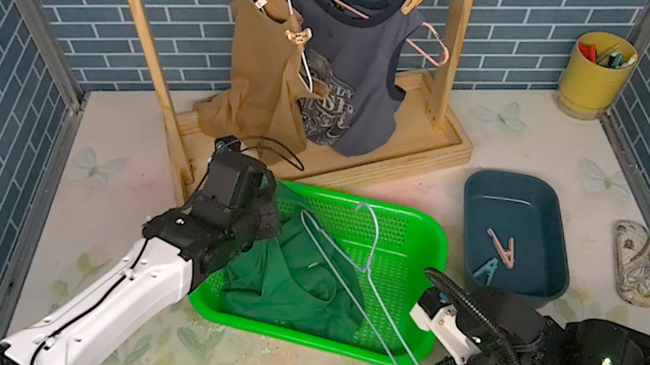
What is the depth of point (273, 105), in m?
0.931
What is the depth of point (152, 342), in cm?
88.8
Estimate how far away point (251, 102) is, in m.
1.116
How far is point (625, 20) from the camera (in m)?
1.128
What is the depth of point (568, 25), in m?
1.131
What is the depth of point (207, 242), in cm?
59.2
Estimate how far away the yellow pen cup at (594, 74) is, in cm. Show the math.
Endpoints: (567, 61), (621, 87)
Actual span ≈ 12.6 cm
Span in pixels = √((621 - 567)² + (87 - 61)²) = 60 px
Focal length ≈ 560 px
Depth = focal length · actual span / span in pixels = 560 · 12.6 / 60 = 117.6 cm
